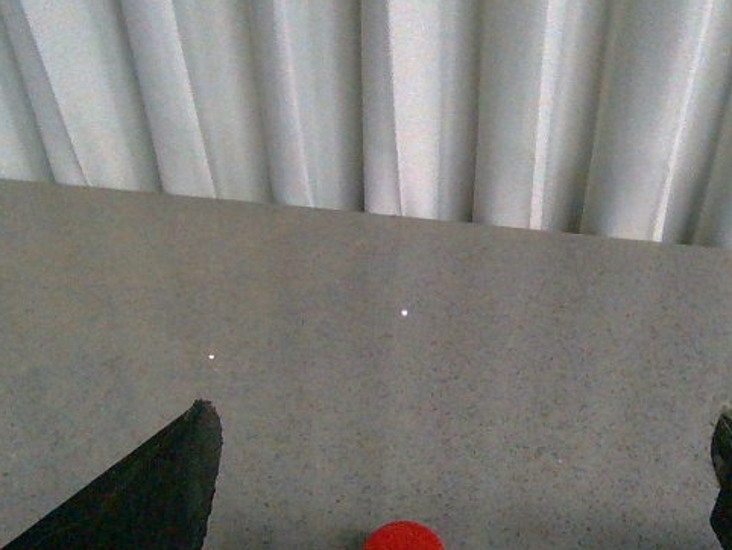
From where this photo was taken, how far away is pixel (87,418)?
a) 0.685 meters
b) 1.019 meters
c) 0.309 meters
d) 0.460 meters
d
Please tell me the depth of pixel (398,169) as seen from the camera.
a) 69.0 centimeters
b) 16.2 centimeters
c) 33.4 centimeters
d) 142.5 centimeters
a
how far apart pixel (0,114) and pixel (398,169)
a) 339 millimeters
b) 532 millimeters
b
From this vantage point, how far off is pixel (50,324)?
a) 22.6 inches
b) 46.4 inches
a
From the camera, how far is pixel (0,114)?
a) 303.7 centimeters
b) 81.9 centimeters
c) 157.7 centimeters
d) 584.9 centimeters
b
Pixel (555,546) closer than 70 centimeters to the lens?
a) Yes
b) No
a
